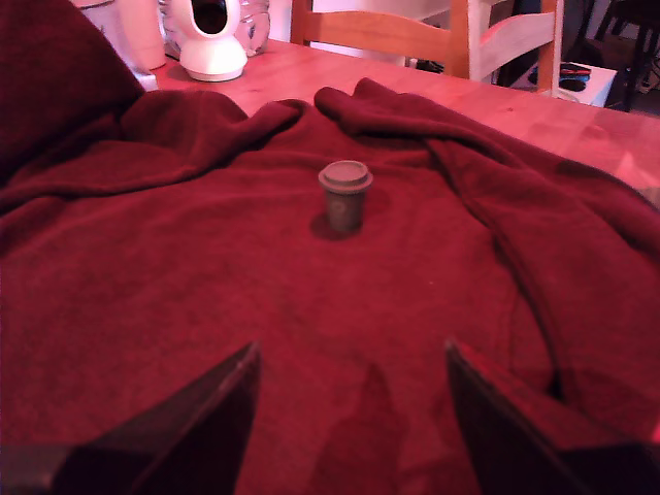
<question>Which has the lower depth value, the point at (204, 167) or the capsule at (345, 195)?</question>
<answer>The capsule at (345, 195).</answer>
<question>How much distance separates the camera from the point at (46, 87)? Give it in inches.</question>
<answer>About 13.7in.</answer>
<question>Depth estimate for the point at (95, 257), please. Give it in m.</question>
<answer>About 0.296m.</answer>
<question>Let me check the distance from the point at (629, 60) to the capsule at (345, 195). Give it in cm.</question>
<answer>About 273.8cm.</answer>
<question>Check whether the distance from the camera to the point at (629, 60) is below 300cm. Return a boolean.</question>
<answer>True</answer>
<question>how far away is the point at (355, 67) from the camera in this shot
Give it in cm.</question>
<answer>About 64.3cm.</answer>
